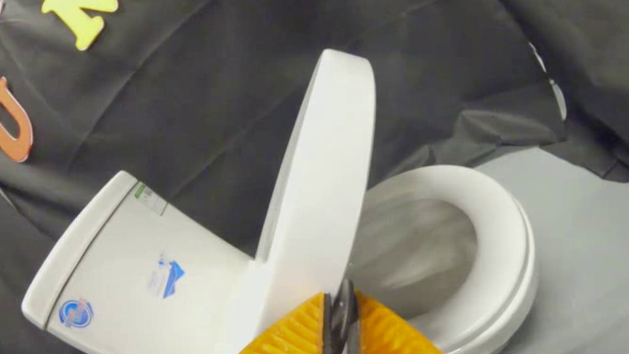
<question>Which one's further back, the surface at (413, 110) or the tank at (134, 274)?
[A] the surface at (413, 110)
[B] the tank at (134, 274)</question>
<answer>A</answer>
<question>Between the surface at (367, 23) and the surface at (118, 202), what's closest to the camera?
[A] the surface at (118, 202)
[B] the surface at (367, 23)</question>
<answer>A</answer>
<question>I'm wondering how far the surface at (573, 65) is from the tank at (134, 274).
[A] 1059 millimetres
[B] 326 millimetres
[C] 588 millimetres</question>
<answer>A</answer>
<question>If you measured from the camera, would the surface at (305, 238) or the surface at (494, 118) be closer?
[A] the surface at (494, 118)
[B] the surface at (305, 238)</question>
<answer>B</answer>
